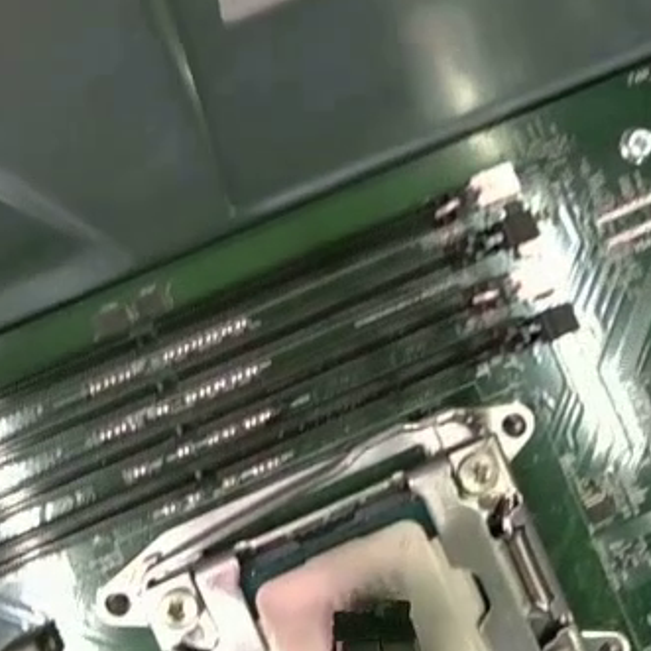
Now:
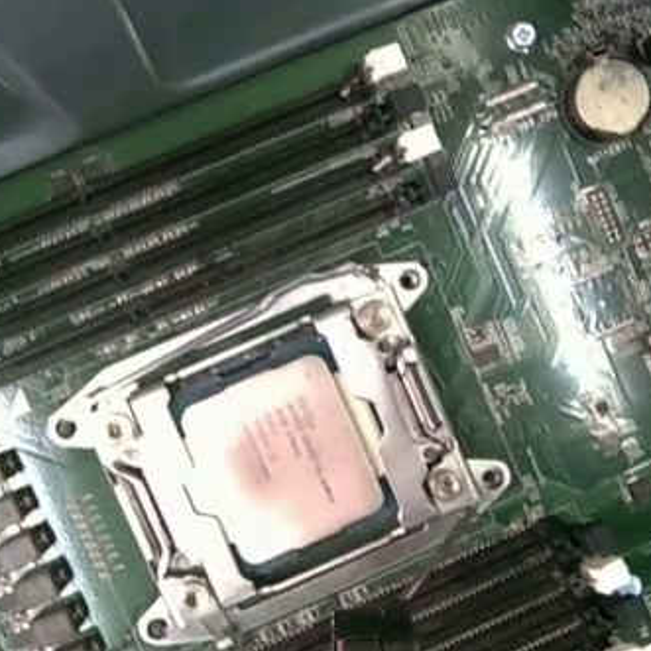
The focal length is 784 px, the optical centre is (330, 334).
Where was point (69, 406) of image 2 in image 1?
[122, 576]
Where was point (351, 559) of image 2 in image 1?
out of view
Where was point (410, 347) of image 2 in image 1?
[517, 505]
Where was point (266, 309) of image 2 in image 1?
[351, 464]
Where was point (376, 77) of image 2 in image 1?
[483, 201]
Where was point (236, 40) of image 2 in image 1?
[325, 162]
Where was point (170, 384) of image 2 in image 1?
[240, 553]
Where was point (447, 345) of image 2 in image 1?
[556, 499]
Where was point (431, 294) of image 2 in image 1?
[538, 440]
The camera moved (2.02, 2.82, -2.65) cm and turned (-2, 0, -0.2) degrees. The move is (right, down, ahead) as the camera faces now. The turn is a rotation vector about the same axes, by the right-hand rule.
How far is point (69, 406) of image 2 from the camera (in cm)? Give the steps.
Match in image 1: (122, 576)
Lens distortion: small
Corrected for the turn = (122, 576) rotated by (2, 0, 0.2) degrees = (123, 546)
Disparity in y = 546 - 406 = 140 px
Pixels from centre = 546 - 334 = 212 px
Depth = (focal length * move down - pixels from centre * move ahead) / disparity = (784 * 2.82 - 212 * (-2.65)) / 140 = (2210.88 - (-561.8)) / 140 = 2772.68 / 140 = 19.8 cm
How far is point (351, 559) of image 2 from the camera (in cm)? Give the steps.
Match in image 1: out of view, so can't triangulate
Estimated depth ≈ 19.8 cm
